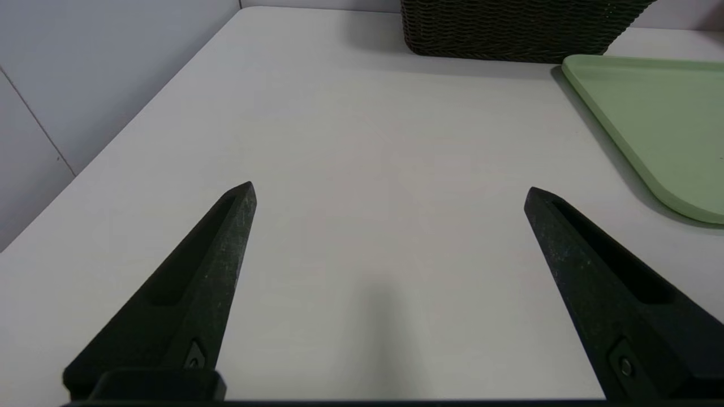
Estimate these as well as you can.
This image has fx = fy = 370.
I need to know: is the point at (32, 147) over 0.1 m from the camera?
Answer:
yes
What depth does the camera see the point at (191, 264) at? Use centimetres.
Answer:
8.2
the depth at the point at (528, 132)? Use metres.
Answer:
0.328
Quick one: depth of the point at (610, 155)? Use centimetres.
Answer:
30.7
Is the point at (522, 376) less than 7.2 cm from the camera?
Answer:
no
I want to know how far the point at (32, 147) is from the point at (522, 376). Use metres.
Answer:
0.337
